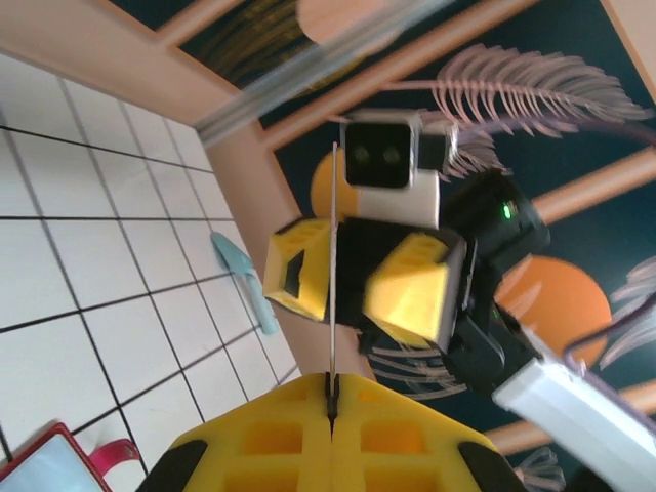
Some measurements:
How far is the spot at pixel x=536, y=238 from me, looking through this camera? 29.1 cm from the camera.
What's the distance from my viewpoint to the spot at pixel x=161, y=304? About 50.0 cm.
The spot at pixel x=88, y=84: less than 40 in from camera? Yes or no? Yes
